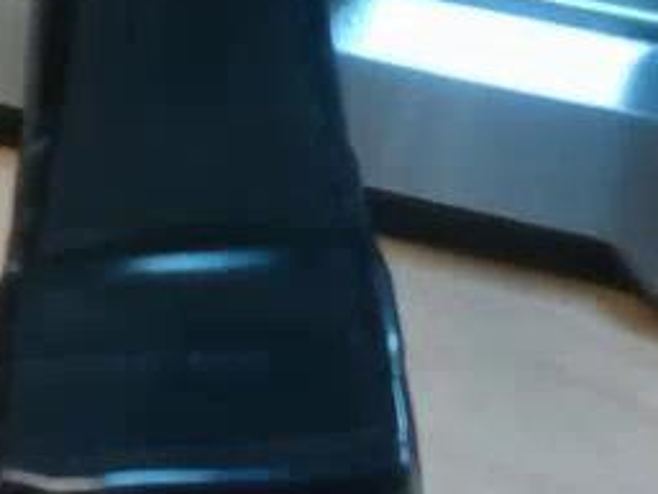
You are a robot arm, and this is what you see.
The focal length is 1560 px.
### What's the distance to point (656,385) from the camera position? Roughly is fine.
277 millimeters.

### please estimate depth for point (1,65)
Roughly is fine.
261 millimeters.

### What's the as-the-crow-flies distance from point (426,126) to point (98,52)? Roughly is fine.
150 millimeters.

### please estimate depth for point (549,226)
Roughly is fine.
262 millimeters.

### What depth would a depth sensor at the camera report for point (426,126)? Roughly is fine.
253 millimeters.

